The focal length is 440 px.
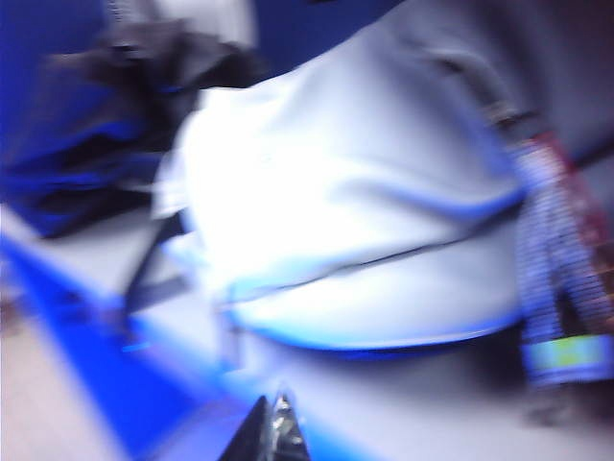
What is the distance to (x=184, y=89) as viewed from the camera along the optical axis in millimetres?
462

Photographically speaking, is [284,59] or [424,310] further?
[284,59]

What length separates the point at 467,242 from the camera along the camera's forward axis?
241 mm

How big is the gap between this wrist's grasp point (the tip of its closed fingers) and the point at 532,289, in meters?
0.162

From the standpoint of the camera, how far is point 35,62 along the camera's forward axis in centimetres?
73.7

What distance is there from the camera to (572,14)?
0.248 metres

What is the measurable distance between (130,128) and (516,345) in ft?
1.423

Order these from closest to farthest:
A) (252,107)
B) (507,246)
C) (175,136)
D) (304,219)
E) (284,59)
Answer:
(507,246)
(304,219)
(252,107)
(175,136)
(284,59)

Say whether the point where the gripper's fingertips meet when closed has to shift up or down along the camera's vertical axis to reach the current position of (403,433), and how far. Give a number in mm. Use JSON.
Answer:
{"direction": "down", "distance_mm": 78}

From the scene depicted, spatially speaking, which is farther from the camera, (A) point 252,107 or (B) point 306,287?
(A) point 252,107

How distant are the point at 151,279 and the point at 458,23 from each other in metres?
0.339

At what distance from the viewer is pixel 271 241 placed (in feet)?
0.903

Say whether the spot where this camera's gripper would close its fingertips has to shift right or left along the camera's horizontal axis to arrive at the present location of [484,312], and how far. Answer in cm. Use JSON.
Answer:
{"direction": "right", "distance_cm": 9.5}

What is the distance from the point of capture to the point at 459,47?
292mm

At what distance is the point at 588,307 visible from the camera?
204 millimetres

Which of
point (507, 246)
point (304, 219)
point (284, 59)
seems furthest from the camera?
point (284, 59)

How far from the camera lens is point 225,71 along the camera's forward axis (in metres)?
0.506

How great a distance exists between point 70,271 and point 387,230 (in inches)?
14.56

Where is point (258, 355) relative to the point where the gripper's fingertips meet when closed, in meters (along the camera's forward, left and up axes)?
(0.218, 0.030, -0.054)

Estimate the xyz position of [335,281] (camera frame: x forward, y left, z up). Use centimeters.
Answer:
(25.4, -1.3, -3.1)

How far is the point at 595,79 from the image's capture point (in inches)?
8.92

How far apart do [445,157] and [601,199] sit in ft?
0.262

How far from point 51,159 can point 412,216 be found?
417 mm

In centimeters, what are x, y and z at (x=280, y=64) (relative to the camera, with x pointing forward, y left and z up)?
(91.7, 6.7, 34.4)

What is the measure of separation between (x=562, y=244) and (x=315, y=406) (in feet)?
0.550

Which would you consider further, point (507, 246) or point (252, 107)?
point (252, 107)

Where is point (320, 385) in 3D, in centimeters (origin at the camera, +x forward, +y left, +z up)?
(28.2, -0.5, -10.1)
